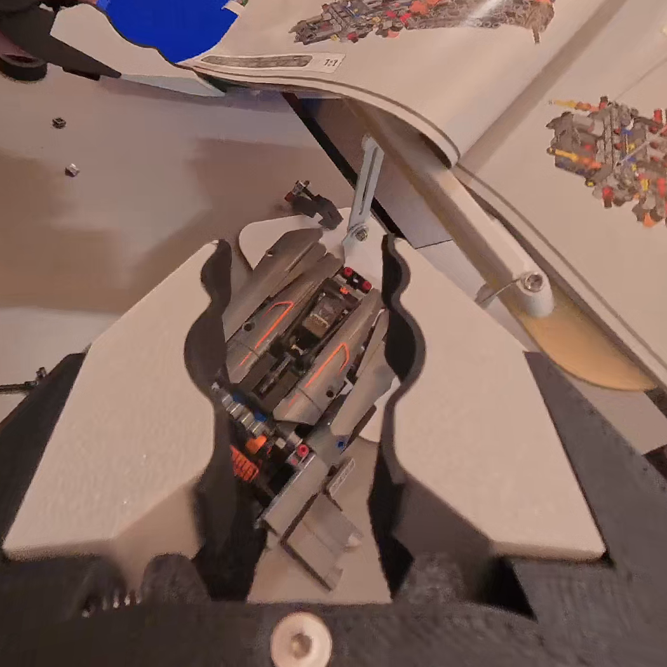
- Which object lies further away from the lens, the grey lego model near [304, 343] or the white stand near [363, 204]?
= white stand
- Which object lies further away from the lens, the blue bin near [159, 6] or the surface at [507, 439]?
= blue bin near [159, 6]
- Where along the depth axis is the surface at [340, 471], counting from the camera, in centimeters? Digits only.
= 36.3
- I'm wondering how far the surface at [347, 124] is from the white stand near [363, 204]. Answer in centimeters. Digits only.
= 23.0
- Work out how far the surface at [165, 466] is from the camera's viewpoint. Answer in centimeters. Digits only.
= 7.2
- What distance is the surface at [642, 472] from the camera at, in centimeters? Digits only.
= 7.6
